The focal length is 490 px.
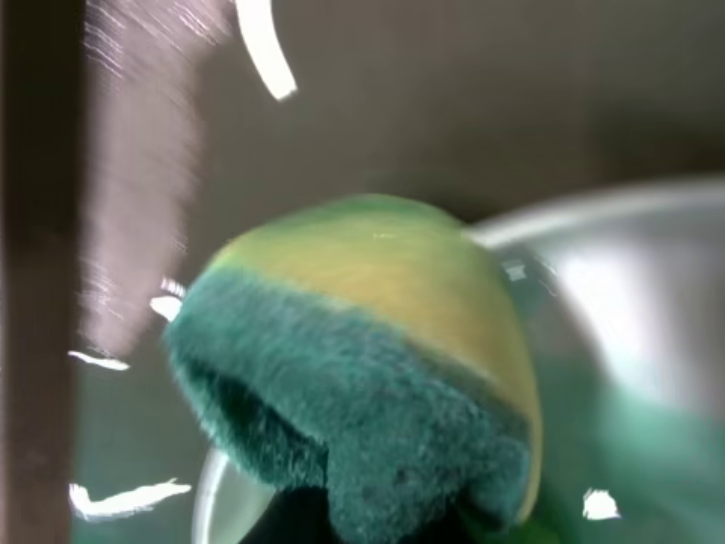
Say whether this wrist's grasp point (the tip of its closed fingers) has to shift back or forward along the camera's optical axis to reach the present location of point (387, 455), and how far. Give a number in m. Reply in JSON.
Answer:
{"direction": "back", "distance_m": 0.029}

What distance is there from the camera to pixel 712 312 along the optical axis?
0.256ft

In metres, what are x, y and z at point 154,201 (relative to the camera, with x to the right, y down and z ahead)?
(-0.044, -0.015, 0.104)

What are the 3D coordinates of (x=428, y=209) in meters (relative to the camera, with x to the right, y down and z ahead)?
(0.012, -0.012, 0.091)

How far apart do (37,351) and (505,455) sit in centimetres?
11.6

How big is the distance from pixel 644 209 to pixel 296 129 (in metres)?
0.06

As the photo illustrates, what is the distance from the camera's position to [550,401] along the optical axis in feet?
0.29

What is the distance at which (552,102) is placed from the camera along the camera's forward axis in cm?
8.1

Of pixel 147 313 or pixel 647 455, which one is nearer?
pixel 647 455

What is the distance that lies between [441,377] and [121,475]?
109 millimetres

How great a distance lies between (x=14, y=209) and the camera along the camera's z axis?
111mm

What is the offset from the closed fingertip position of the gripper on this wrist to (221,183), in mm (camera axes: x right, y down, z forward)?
(-28, -52, 4)

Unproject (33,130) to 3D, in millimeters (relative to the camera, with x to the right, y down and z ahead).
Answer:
(-70, -30, 104)

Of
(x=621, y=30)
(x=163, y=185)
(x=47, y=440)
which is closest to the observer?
(x=621, y=30)

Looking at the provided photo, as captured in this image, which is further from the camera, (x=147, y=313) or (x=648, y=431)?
(x=147, y=313)

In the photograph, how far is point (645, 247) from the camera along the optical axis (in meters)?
0.08

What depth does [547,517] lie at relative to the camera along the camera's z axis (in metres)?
0.10

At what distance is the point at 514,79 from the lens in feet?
0.27

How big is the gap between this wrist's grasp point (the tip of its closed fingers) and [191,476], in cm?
5.7

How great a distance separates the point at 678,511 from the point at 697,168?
6.6 centimetres

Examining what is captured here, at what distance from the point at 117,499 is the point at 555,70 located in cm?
14.9

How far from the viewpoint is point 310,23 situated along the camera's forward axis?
8.6 centimetres

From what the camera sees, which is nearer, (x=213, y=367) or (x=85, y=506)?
(x=213, y=367)

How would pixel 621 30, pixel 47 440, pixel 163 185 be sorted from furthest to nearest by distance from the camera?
pixel 47 440
pixel 163 185
pixel 621 30

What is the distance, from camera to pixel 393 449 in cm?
6.6

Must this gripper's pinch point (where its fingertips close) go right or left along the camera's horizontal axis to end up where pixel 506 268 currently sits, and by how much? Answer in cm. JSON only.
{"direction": "right", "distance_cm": 2.5}

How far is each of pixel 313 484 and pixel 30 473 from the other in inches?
4.31
